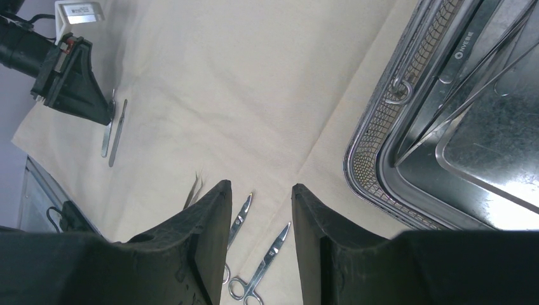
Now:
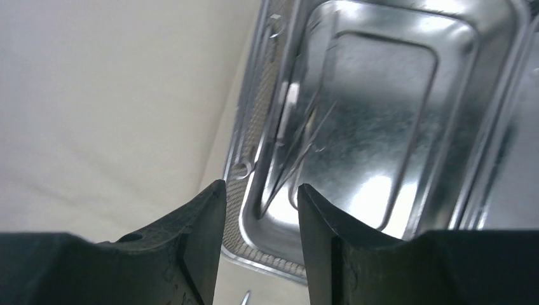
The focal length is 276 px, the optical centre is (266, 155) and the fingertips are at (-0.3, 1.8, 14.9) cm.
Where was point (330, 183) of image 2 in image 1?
[508, 140]
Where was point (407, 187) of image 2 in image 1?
out of view
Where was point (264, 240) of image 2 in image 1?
[398, 189]
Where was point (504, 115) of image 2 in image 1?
out of view
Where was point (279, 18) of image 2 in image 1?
out of view
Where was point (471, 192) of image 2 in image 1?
out of view
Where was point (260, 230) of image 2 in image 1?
[392, 179]
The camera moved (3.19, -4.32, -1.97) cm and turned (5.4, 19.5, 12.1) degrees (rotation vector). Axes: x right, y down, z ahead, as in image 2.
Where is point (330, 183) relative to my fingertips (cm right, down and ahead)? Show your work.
Same point in image 1: (508, 140)
Lens distortion: small
Corrected for the turn = (508, 140) rotated by (-5.4, -19.5, -12.1) degrees = (372, 135)
Disparity in y = 135 − 183 = -48 px
Pixels from centre = 135 − 155 = -20 px
Depth = (focal length × move down − pixels from centre × move ahead) ÷ disparity = (276 × (-4.32) − (-20) × (-1.97)) ÷ (-48) = (-1192.32 − 39.4) ÷ (-48) = -1231.72 ÷ (-48) = 25.7 cm
Right of the camera = (x − centre x) × depth ÷ focal length = (330 − 266) × 25.7 ÷ 276 = 6.0 cm
Down from the camera = (y − centre y) × depth ÷ focal length = (183 − 155) × 25.7 ÷ 276 = 2.6 cm
From the fingertips = (right, down, depth) − fingertips = (6.0, 2.6, 25.7) − (-0.3, 1.8, 14.9) = (6.3, 0.8, 10.8) cm
Is that point where the fingertips would close? no
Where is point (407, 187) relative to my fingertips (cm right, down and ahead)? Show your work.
Same point in image 1: out of view, so can't triangulate
Estimated depth ≈ 24.7 cm
Right of the camera ≈ 12.8 cm
Down from the camera ≈ 2.8 cm
From the fingertips = (right, down, depth) − fingertips = (12.8, 2.8, 24.7) − (-0.3, 1.8, 14.9) = (13.1, 1.0, 9.8) cm
Is that point where the fingertips would close? no
